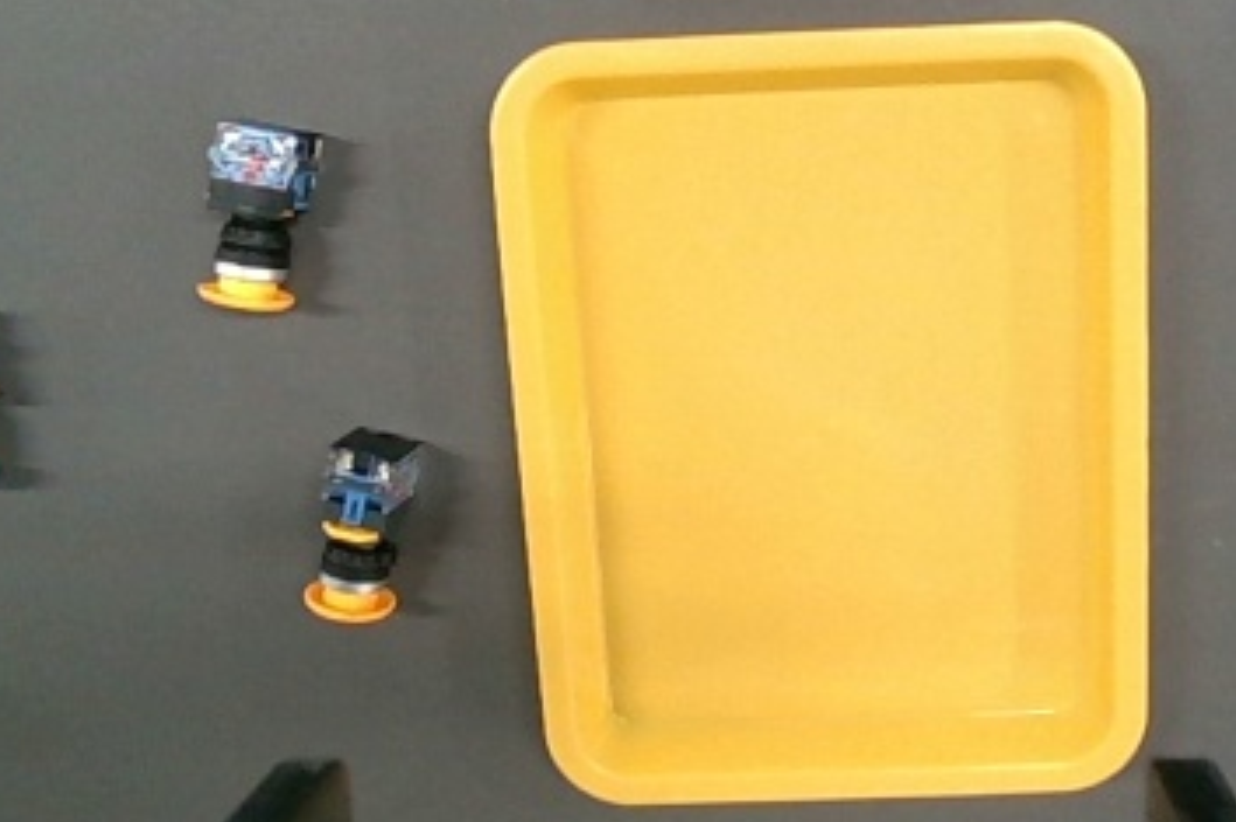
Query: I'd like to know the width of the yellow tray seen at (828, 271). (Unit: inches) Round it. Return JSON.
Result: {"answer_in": 10}
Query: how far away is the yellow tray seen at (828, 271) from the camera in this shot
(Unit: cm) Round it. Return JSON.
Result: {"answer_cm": 59}
